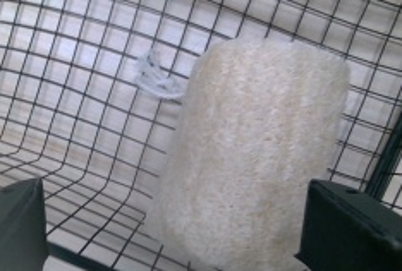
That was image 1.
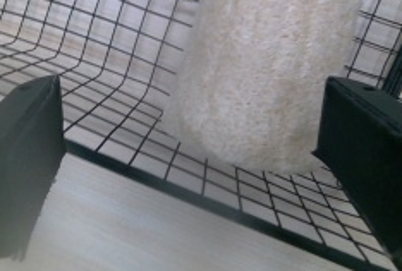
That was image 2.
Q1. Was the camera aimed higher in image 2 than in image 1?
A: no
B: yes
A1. A

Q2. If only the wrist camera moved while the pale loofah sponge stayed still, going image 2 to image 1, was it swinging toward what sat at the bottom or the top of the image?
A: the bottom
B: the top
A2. B

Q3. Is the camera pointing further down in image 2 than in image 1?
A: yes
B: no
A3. A

